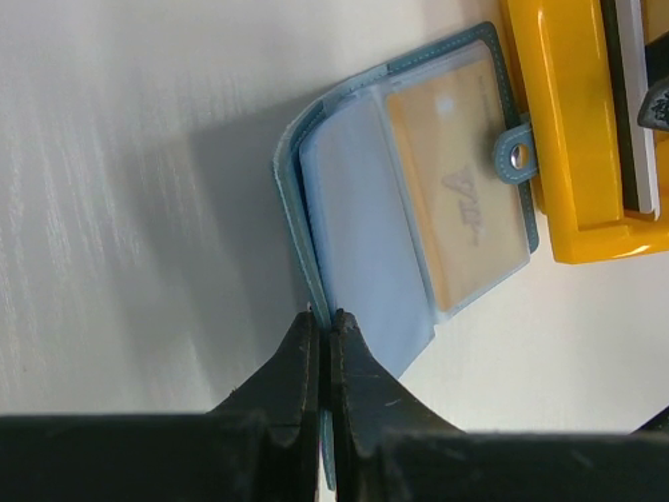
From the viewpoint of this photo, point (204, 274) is 157 millimeters away.
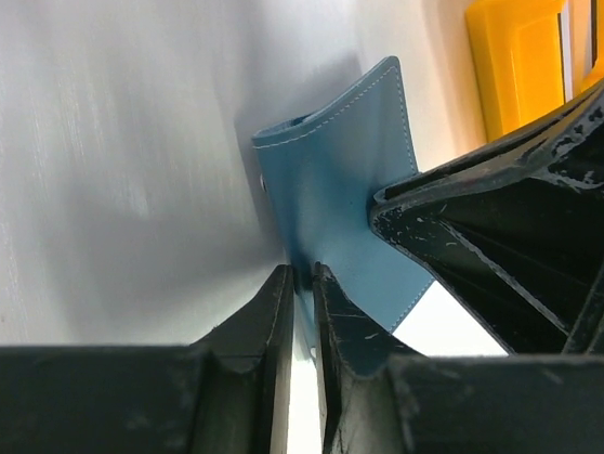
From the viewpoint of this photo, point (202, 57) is 123 millimeters away.
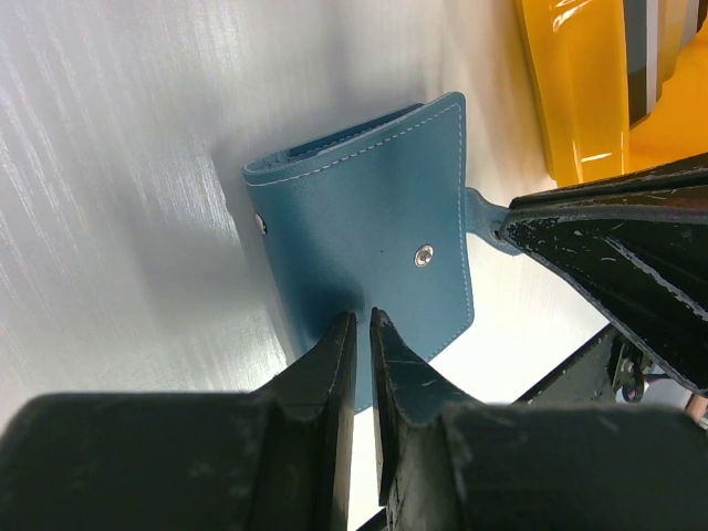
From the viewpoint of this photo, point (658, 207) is 115 millimeters away.
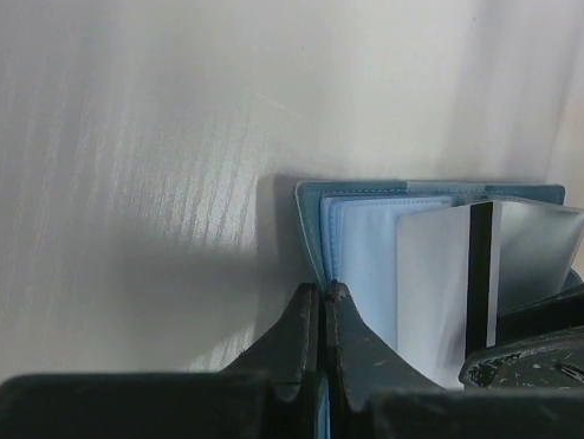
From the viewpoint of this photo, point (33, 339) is 115 millimeters away.
